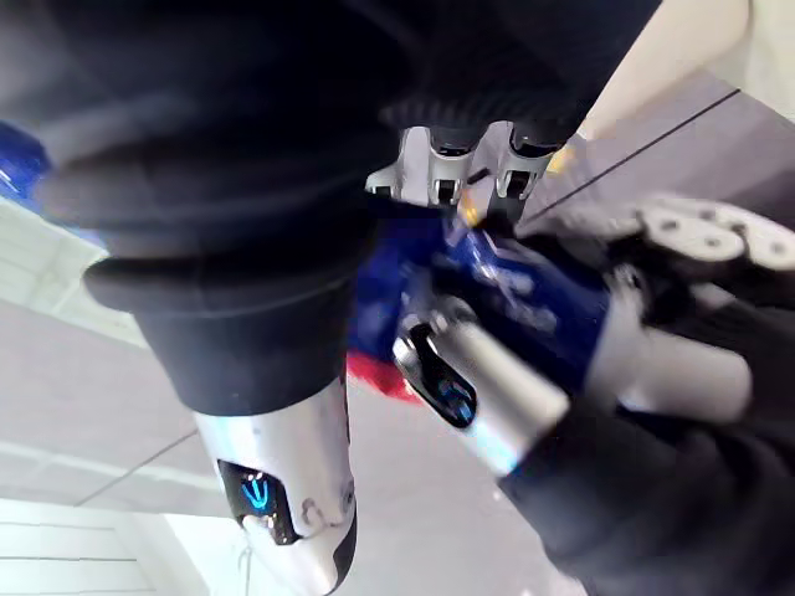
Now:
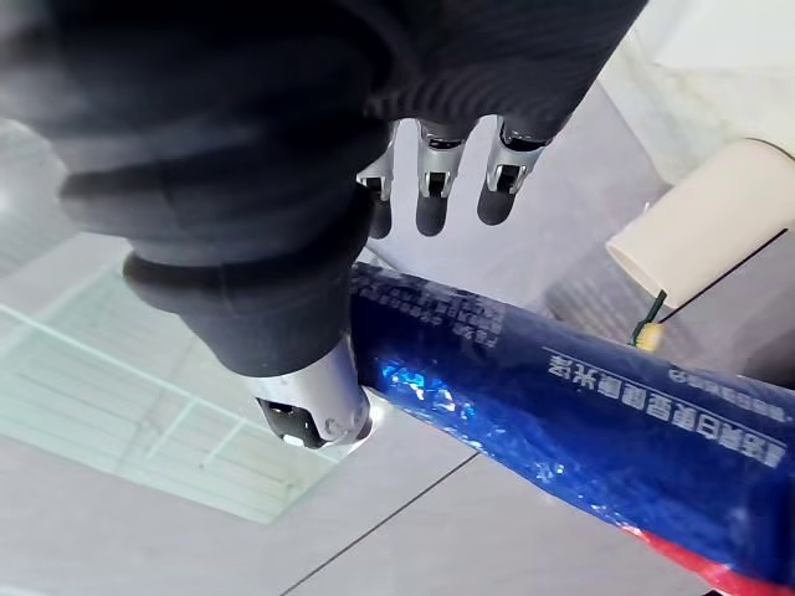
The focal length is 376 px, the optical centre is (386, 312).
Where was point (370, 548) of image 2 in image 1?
hidden
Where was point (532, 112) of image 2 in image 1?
on the gripper
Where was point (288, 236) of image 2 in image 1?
on the gripper
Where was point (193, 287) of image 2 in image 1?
on the gripper
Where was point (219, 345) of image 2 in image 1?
on the gripper
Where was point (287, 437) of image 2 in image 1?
on the gripper
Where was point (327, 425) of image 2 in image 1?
on the gripper
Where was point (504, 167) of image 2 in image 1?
on the gripper
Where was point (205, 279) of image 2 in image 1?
on the gripper
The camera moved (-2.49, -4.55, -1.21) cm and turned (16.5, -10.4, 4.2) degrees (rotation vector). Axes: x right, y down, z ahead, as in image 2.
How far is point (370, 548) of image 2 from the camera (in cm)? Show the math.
Match in image 1: hidden, so can't triangulate
Estimated depth ≈ 74.9 cm
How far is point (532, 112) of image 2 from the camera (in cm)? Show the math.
Match in image 1: it moves with the camera, so can't triangulate
Estimated depth ≈ 8.0 cm
